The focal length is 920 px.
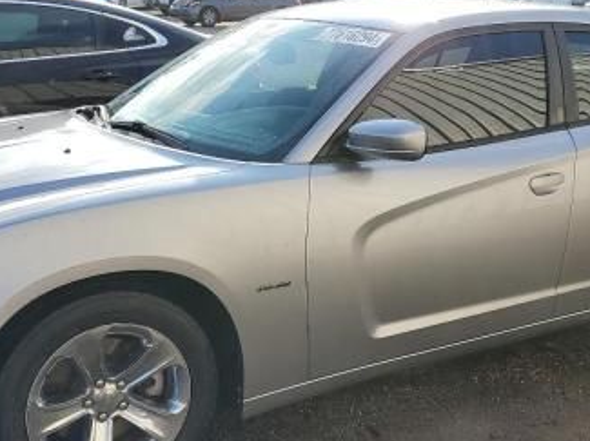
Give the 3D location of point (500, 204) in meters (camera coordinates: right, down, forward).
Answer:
(0.79, -0.06, 3.53)

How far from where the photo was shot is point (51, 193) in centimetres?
293

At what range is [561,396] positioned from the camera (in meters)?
3.92

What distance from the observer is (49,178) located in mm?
3081

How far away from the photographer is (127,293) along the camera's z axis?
113 inches

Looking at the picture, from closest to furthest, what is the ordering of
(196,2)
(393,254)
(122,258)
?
(122,258) → (393,254) → (196,2)

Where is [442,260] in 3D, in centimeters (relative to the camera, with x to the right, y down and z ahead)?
(55, 15, 341)

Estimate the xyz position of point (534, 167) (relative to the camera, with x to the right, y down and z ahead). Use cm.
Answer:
(94, -20, 361)

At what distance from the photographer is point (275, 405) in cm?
320

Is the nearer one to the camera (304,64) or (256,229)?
(256,229)

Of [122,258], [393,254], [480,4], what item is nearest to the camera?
[122,258]

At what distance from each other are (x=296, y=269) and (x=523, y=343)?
180 cm

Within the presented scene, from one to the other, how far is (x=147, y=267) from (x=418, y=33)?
141 centimetres

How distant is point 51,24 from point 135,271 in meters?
3.98

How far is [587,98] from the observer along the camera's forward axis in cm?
387

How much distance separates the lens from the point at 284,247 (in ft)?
10.1

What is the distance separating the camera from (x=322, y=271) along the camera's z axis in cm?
315

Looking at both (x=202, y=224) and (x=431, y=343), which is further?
(x=431, y=343)

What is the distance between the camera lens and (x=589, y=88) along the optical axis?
3891 millimetres

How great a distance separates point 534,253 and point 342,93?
1039mm

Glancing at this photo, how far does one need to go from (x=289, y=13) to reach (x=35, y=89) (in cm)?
269

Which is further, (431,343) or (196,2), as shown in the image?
(196,2)

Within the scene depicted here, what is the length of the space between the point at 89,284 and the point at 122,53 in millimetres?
4073
